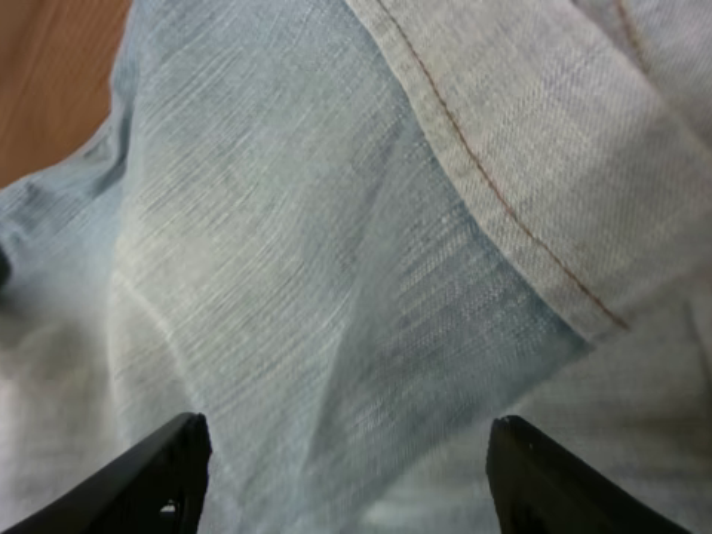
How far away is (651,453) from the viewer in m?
0.104

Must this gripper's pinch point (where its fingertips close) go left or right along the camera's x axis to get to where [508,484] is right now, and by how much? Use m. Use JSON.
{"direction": "right", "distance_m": 0.029}

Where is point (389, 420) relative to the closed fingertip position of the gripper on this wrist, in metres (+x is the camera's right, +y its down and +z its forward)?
(0.012, 0.012, 0.050)

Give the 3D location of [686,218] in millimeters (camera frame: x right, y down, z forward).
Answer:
(66, -10, 96)

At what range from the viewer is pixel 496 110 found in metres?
0.117

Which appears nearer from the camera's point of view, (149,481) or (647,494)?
(149,481)

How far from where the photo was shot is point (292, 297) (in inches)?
6.46

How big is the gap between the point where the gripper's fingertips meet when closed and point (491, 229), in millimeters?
62

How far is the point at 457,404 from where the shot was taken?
133mm

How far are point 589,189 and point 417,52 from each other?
0.058 m

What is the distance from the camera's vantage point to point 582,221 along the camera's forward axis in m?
0.108

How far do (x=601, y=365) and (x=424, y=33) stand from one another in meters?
0.093

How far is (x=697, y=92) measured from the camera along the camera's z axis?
9.3cm

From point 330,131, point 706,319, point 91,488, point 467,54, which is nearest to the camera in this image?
point 91,488

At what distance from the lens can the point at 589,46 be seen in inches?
4.08

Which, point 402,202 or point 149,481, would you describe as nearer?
point 149,481

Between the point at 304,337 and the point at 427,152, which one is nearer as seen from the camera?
the point at 427,152

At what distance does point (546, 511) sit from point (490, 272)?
2.41 inches

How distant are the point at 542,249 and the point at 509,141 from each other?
27 mm

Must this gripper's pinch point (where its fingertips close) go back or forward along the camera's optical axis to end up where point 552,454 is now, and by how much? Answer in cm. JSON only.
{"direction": "back", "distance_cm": 2.1}

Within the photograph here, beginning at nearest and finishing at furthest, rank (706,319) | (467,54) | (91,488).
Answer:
(91,488) → (706,319) → (467,54)

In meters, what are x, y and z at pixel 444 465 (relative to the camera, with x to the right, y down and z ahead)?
(0.025, 0.057, 0.139)

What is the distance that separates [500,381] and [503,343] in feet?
0.035

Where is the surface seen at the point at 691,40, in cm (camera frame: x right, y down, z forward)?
(6.5, -4.4, 9.3)

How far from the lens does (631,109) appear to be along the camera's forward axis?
0.100 m

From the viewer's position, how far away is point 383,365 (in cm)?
14.4

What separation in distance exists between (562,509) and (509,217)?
2.71 inches
